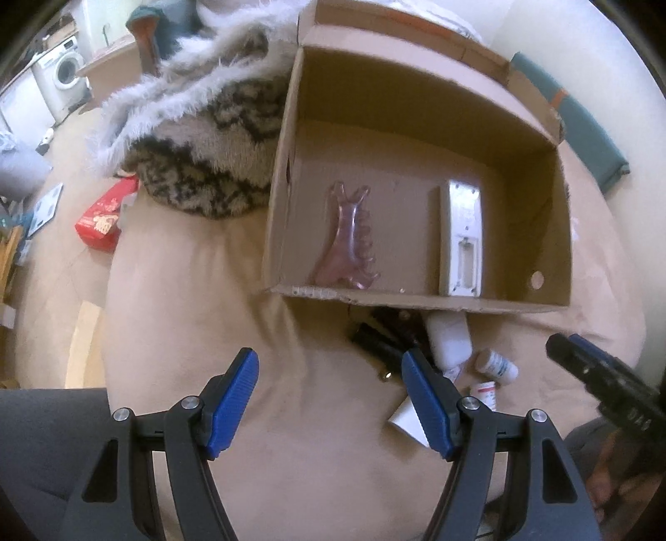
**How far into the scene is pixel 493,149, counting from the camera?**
roughly 22 cm

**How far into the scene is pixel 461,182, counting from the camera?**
roughly 25 cm

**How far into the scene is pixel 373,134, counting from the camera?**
roughly 24 cm

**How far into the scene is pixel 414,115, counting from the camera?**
roughly 20 cm

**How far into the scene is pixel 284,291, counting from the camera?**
roughly 13 cm

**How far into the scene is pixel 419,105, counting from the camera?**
roughly 18 cm

